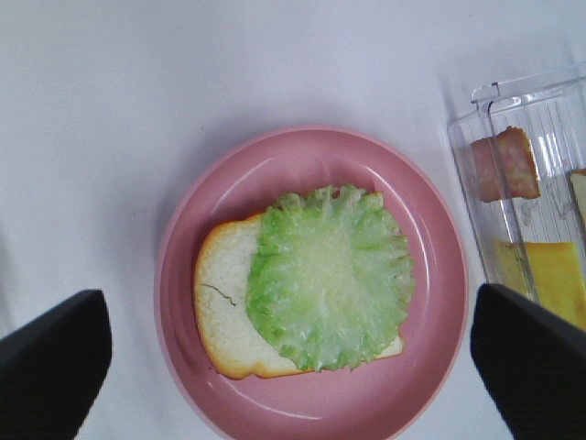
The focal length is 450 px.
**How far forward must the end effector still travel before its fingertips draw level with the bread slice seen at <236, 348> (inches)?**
Roughly 4.8 inches.

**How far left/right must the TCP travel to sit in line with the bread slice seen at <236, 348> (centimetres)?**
Roughly 3.1 centimetres to the left for the bread slice seen at <236, 348>.

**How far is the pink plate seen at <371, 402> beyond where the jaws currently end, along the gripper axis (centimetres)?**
I'd say 13.8 centimetres.

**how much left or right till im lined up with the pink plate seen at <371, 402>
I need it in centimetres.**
It comes to 5.7 centimetres to the right.

